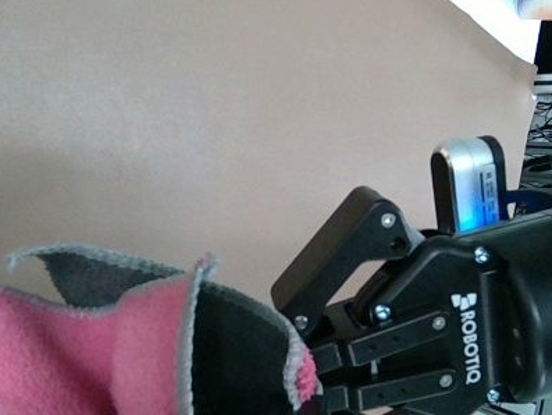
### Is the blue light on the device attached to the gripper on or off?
It's on

### Which is at a greater distance from the camera, point x=427, y=365 or point x=225, y=210?
point x=225, y=210

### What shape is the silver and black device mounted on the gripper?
It is a narrow block with a rounded top.

### How far back from the lens is the cloth @ x=50, y=383 (centimeters)?
16.3

### How far is point x=314, y=294 beyond point x=278, y=403 as seen from the camera (centimeters)?
3.9

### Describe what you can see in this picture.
A black Robotiq gripper reaches in from the right, next to a pink and dark grey piece of fabric with light grey stitched edges. A silver and black device with a blue glow is mounted by the gripper. Behind them is a plain beige surface, with some cables at the right edge.

